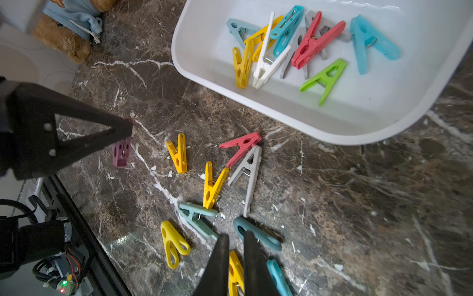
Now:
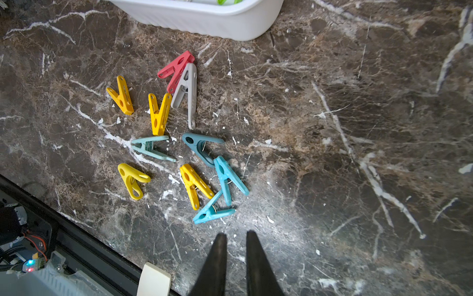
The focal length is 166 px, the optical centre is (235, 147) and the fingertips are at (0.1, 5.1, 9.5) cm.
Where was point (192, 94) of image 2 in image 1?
[254, 180]
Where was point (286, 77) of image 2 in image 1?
[375, 197]
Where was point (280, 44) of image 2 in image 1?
[372, 154]
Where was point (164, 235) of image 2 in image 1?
out of view
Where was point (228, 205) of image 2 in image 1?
out of view
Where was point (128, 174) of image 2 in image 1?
[169, 238]
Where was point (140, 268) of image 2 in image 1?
out of view
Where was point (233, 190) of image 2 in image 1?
out of view
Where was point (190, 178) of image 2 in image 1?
[234, 273]
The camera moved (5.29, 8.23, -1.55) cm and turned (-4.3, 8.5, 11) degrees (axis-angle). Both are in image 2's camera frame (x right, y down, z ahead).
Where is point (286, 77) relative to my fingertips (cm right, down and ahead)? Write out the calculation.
Match in image 1: (375, 197)
Lens distortion: small, but non-square pixels can throw off triangulation
Depth ~ 19.0 cm
Right of the camera ~ 5.9 cm
Down from the camera ~ -7.4 cm
Offset = (right, down, depth) - fingertips = (5.9, -7.4, 19.0) - (0.1, 5.1, 9.5) = (5.8, -12.5, 9.5) cm
Between the fingers? no
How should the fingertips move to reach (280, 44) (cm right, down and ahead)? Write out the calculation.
Match in image 1: (372, 154)
Lens distortion: small, but non-square pixels can throw off triangulation
Depth ~ 19.1 cm
Right of the camera ~ 5.1 cm
Down from the camera ~ -11.0 cm
Offset = (right, down, depth) - fingertips = (5.1, -11.0, 19.1) - (0.1, 5.1, 9.5) = (5.0, -16.1, 9.6) cm
Between the fingers? no
